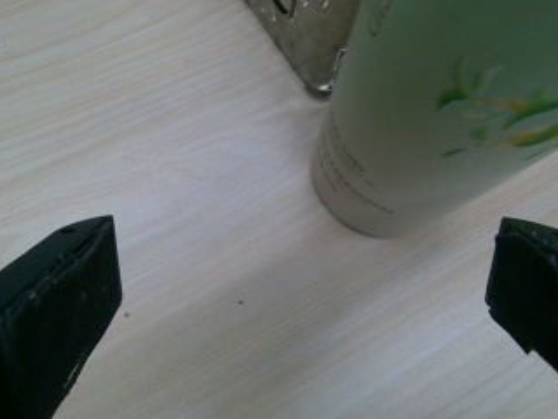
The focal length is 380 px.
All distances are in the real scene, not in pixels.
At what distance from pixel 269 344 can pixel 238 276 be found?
0.036m

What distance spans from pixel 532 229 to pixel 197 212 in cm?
15.5

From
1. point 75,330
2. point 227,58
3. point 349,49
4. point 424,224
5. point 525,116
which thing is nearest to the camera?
point 75,330

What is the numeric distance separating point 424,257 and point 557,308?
0.130 meters

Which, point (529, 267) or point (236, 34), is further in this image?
point (236, 34)

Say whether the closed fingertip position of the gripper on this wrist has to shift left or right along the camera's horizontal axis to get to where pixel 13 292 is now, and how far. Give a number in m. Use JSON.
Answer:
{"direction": "left", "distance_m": 0.049}

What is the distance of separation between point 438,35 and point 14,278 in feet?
0.324

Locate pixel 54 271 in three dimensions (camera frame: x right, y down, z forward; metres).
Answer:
(-0.040, 0.011, 0.067)

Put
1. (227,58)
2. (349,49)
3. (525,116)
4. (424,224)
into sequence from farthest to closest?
1. (227,58)
2. (424,224)
3. (349,49)
4. (525,116)

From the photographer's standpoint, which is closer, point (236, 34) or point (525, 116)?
point (525, 116)

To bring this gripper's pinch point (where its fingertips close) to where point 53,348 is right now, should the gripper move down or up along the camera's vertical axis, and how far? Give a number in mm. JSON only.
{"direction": "down", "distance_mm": 17}

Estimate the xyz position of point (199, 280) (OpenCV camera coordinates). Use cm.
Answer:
(-4.0, 3.6, 19.0)

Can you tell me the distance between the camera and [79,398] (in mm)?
171

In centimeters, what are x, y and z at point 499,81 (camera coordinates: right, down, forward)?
(4.9, -2.9, 8.5)

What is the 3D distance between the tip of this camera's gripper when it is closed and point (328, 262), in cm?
8.8

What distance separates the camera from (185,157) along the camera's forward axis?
21.1cm

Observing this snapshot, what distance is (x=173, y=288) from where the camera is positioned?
18.8 cm

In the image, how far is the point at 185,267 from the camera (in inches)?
7.56

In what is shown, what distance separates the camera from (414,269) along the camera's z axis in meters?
0.198

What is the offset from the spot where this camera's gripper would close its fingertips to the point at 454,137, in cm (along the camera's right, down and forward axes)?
(4.2, -2.8, -0.7)

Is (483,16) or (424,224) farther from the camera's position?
(424,224)

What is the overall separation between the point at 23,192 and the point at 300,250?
15.2cm

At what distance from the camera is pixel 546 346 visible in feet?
0.246

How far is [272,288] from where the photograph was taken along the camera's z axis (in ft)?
0.627

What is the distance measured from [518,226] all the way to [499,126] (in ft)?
0.094

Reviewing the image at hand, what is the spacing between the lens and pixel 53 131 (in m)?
0.211

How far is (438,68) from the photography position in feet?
0.303
